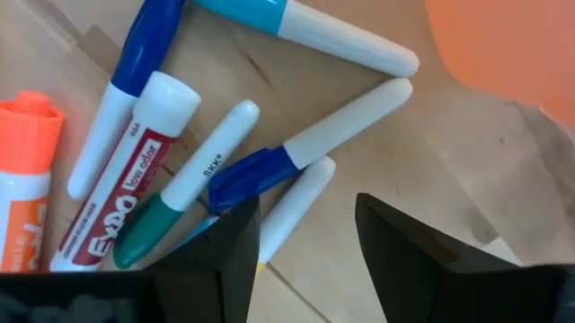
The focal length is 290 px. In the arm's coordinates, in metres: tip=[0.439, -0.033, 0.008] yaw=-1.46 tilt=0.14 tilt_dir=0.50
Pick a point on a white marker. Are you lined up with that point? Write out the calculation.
White marker: at (292, 211)
Spot straight below the gripper: (313, 200)
Error right in the image ≈ -0.009 m
Error up in the image ≈ -0.005 m
Image right, in the arm's axes = (cos(yaw), sin(yaw)) = (cos(-1.46), sin(-1.46)) = (0.111, -0.994)
Image up, in the arm's axes = (-sin(yaw), cos(yaw)) = (0.994, 0.111)
Move = error right × image right + error up × image up = -0.009 × (0.111, -0.994) + (-0.005) × (0.994, 0.111) = (-0.006, 0.008) m
Target = tip + move = (0.439, -0.033) + (-0.006, 0.008) = (0.433, -0.025) m
Length of the move = √((-0.006)² + 0.008²) = 0.010 m
Lined up (within 0.02 m)? 0.010 < 0.02, so yes
